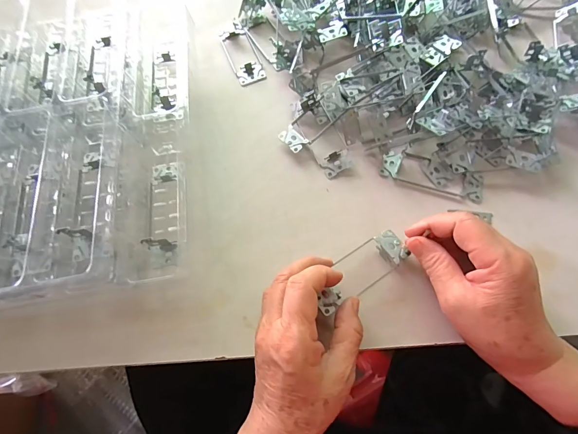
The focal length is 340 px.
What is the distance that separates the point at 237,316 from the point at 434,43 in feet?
1.23

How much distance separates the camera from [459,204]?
0.35m

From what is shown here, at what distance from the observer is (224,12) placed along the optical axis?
0.48 meters

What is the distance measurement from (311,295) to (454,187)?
8.04 inches

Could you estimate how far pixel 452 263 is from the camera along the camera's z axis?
0.28 meters

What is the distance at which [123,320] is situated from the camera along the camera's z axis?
12.93 inches

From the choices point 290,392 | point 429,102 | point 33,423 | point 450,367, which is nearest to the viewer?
point 290,392

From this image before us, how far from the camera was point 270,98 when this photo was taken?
418 mm

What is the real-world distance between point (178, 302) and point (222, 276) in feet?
0.16

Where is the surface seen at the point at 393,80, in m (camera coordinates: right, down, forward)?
(0.119, -0.156, 0.390)

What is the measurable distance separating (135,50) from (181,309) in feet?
0.97

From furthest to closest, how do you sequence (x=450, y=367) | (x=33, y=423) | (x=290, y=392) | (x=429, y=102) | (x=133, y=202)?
(x=33, y=423)
(x=450, y=367)
(x=429, y=102)
(x=133, y=202)
(x=290, y=392)

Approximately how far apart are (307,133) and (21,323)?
1.144ft

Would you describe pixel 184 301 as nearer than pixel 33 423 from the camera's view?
Yes

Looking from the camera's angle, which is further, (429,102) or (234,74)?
(234,74)

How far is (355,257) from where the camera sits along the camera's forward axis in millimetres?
340

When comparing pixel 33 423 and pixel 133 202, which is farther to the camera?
pixel 33 423

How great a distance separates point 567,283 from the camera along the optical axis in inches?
12.54

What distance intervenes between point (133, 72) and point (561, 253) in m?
0.48

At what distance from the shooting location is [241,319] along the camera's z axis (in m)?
0.33

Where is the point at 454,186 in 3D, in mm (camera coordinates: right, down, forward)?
(173, -32, 357)

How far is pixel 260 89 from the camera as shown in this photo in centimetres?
42.5

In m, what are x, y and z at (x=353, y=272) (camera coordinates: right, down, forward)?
(0.064, 0.055, 0.337)
